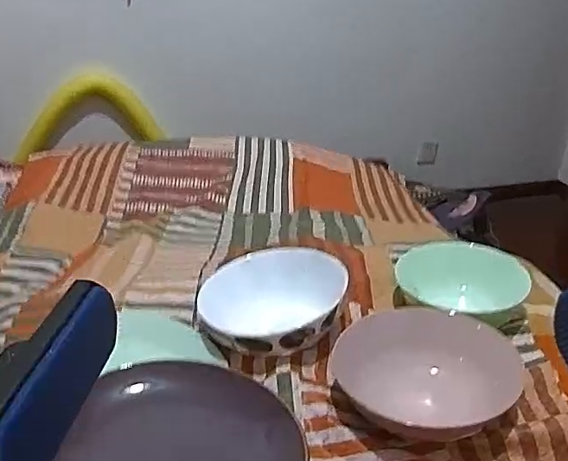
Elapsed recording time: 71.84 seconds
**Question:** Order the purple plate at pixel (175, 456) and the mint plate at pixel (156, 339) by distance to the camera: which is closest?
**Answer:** purple plate

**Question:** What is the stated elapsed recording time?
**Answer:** The stated elapsed recording time is 71.84 seconds.

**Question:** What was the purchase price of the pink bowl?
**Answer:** The photo cannot show that.

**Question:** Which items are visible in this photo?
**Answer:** Bowls, plates, a patchwork cloth, a yellow curved object, and a wall outlet.

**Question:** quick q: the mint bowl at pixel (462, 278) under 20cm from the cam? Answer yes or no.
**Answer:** no

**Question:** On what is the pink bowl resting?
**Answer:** On the patchwork cloth.

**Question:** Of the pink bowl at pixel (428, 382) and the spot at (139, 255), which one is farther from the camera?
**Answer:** spot at (139, 255)

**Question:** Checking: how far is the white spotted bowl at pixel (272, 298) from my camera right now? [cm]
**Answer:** 54.9

